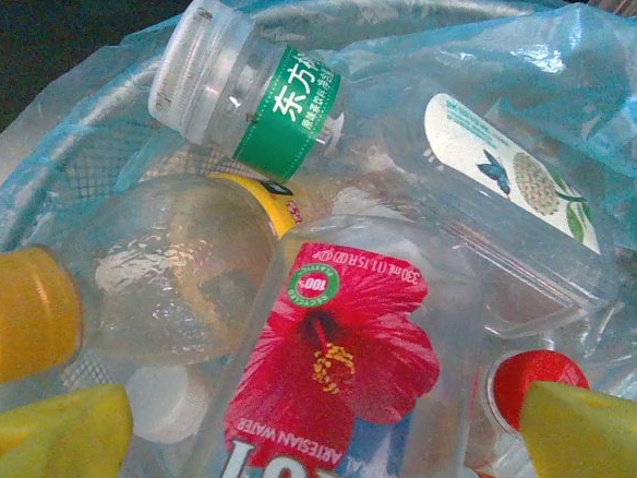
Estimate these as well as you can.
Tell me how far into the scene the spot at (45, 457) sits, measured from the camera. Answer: Around 6.6 centimetres.
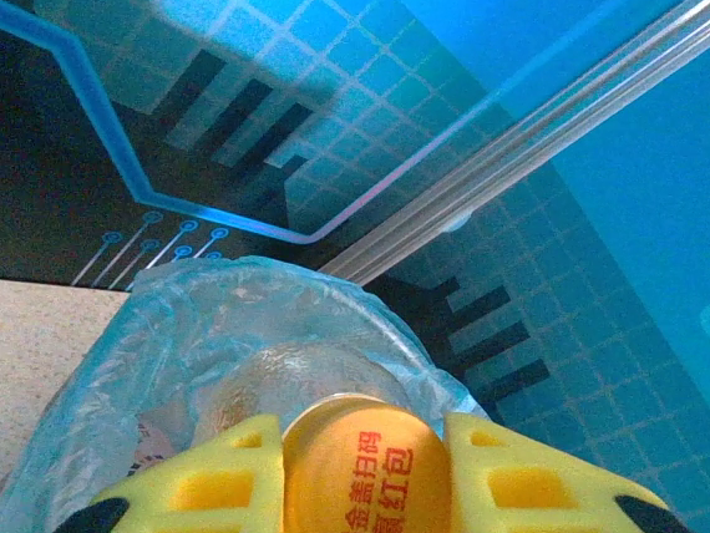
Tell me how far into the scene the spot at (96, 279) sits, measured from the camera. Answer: Around 49.2 centimetres.
